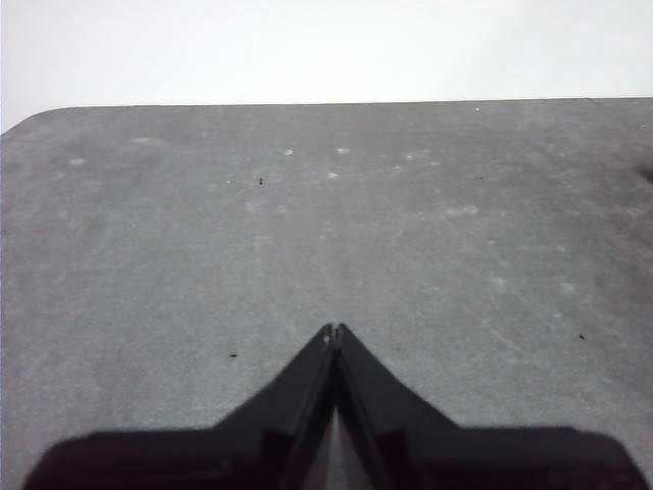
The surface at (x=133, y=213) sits 41.5 centimeters from the camera.
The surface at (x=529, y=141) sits 57.4 centimeters from the camera.
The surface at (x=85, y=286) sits 32.9 centimeters from the camera.
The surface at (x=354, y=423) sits 9.2 centimeters from the camera.
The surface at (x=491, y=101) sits 71.1 centimeters from the camera.
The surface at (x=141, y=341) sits 28.5 centimeters from the camera.
